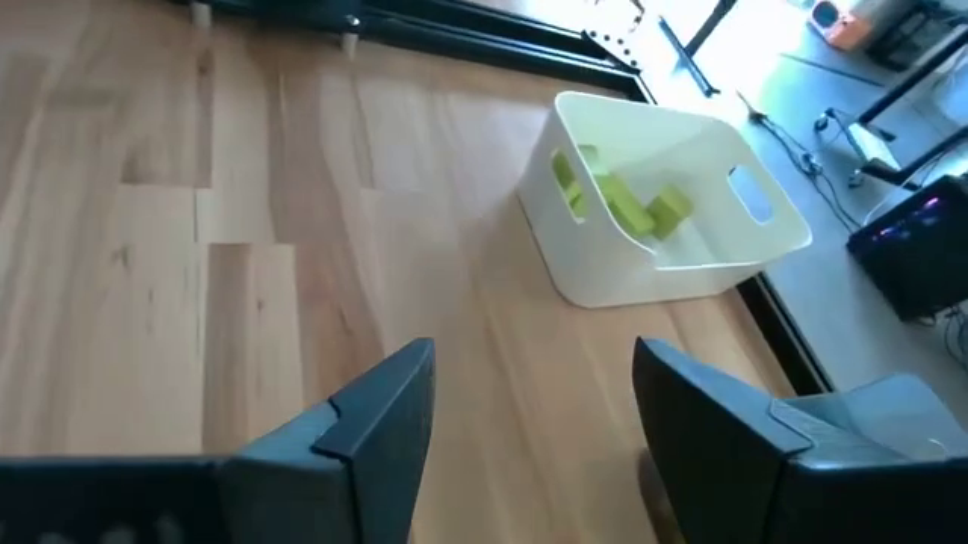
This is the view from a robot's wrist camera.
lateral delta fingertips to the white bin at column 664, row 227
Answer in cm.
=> 13.6 cm to the right.
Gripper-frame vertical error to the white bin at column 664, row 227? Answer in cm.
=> 5.5 cm down.
